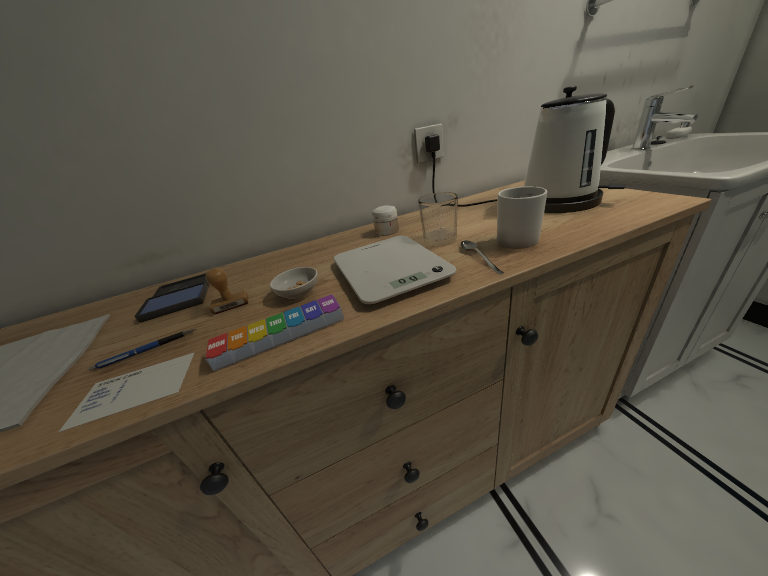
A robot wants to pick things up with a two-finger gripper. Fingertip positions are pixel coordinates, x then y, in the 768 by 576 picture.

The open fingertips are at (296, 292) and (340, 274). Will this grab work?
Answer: No

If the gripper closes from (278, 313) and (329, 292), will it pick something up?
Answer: No

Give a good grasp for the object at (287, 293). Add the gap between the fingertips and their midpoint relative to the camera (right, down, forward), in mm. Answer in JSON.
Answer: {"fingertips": [[275, 305], [325, 286]], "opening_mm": 90, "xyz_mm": [-145, 13, 488]}

